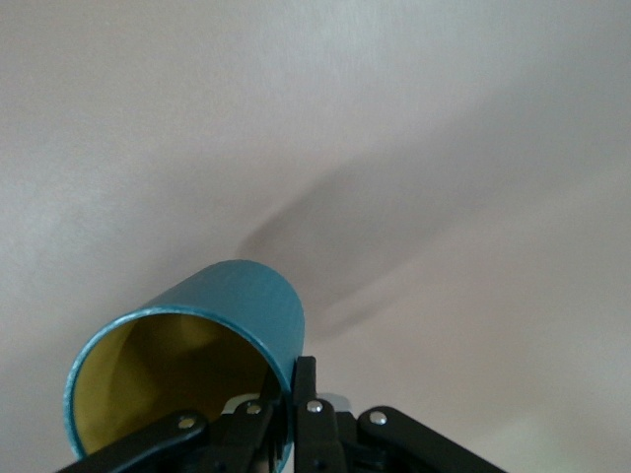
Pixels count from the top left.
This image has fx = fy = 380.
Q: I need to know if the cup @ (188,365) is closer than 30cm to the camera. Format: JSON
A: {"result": true}
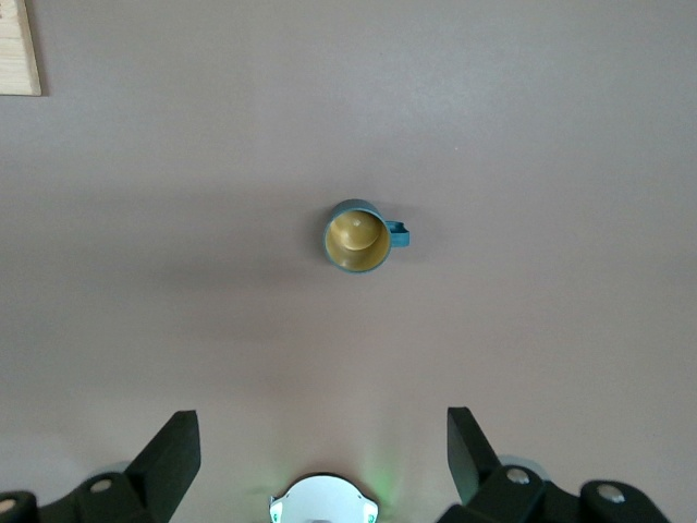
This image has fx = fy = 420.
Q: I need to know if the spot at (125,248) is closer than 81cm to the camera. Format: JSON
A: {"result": true}
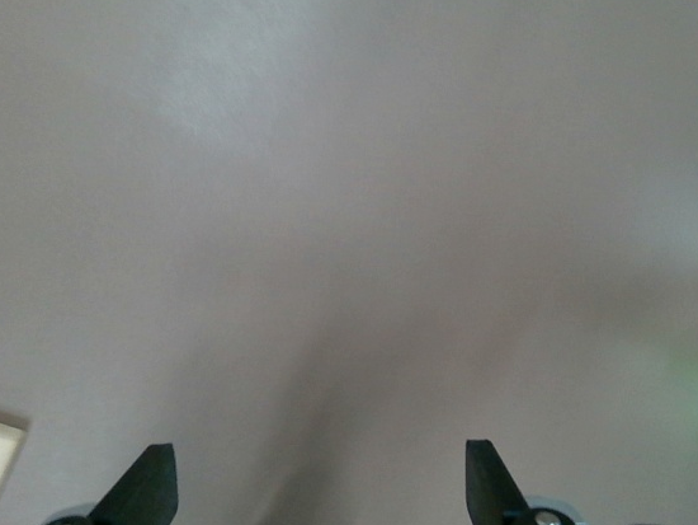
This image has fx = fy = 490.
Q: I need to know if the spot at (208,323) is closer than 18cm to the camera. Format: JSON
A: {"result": false}
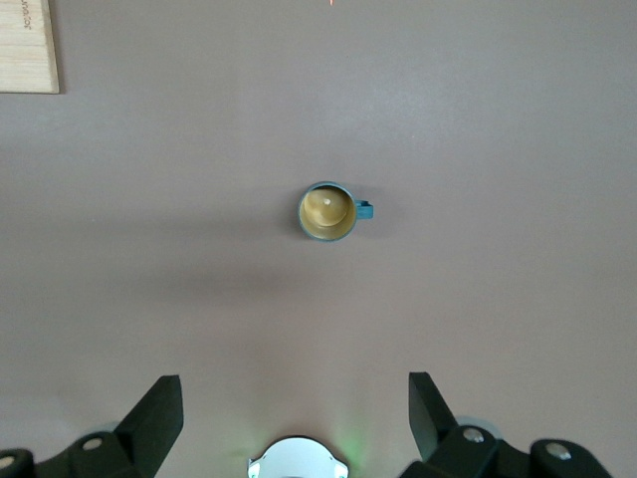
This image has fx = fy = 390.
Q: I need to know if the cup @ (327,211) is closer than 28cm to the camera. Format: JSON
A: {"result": false}
